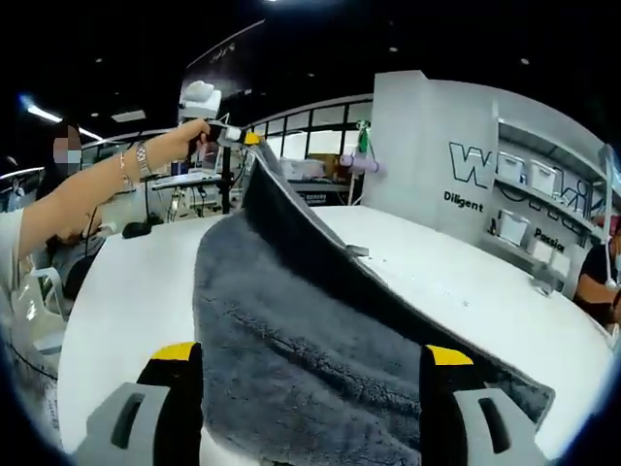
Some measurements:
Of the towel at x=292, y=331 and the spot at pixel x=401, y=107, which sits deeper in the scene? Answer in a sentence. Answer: The farther one is the spot at pixel x=401, y=107.
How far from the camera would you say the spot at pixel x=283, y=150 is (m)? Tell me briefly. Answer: Estimated at 4.65 m.
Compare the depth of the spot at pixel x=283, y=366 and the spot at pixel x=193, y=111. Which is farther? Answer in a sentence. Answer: The spot at pixel x=193, y=111 is the more distant one.
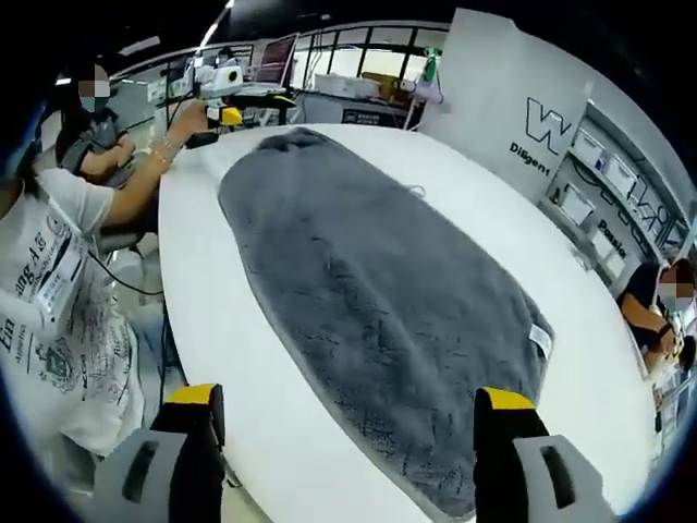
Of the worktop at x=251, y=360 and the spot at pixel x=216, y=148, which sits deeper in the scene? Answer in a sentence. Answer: The farther one is the spot at pixel x=216, y=148.
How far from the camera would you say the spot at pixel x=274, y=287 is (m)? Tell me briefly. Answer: Estimated at 0.21 m.
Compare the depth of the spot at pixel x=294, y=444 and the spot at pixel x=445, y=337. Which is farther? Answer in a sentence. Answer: The spot at pixel x=445, y=337 is the more distant one.
